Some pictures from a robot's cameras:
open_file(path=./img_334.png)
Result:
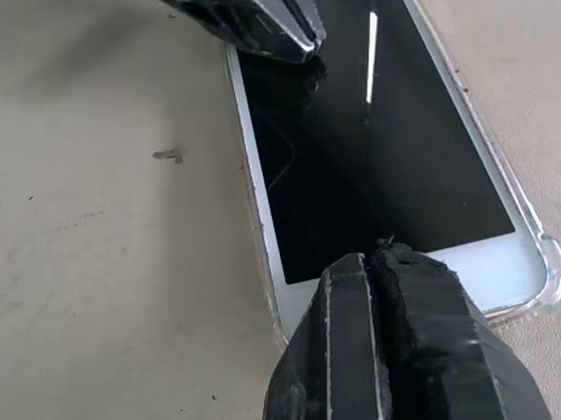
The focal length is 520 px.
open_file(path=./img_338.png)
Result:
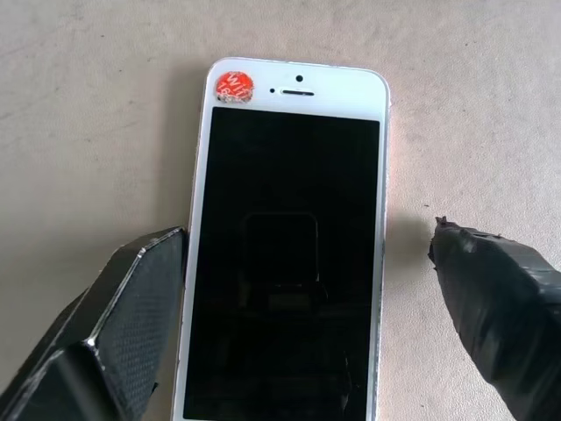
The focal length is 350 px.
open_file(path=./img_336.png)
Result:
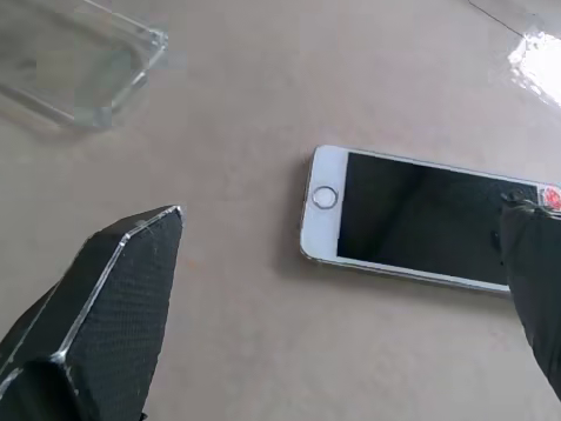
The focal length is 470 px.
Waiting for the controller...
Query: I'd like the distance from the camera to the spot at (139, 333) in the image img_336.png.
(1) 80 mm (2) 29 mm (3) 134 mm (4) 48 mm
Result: (1) 80 mm
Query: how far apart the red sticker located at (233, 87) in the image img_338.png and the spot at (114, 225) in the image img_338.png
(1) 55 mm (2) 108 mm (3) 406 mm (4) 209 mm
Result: (1) 55 mm
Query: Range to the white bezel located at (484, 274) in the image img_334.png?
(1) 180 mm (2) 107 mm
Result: (2) 107 mm
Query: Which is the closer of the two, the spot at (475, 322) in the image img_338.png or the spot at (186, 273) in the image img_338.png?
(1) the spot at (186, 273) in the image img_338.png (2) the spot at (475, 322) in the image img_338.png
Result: (2) the spot at (475, 322) in the image img_338.png
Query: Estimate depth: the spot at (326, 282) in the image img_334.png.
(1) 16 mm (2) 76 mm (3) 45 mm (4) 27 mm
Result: (2) 76 mm
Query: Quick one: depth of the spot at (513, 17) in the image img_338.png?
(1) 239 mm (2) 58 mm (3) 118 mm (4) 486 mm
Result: (3) 118 mm
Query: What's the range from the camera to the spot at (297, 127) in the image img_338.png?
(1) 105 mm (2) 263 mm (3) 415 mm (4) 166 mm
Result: (1) 105 mm
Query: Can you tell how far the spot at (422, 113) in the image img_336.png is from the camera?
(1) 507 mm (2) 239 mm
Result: (2) 239 mm
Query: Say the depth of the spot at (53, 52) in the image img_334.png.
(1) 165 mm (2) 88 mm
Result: (1) 165 mm
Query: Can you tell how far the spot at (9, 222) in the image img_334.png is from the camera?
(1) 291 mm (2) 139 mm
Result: (2) 139 mm
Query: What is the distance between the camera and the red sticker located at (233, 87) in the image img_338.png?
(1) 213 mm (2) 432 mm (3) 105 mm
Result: (3) 105 mm
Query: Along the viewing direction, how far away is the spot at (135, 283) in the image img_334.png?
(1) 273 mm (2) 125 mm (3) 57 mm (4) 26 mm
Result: (2) 125 mm
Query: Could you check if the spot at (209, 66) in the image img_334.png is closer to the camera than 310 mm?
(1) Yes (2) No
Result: (1) Yes
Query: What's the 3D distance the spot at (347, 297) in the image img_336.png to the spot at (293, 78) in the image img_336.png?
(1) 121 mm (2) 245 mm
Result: (1) 121 mm
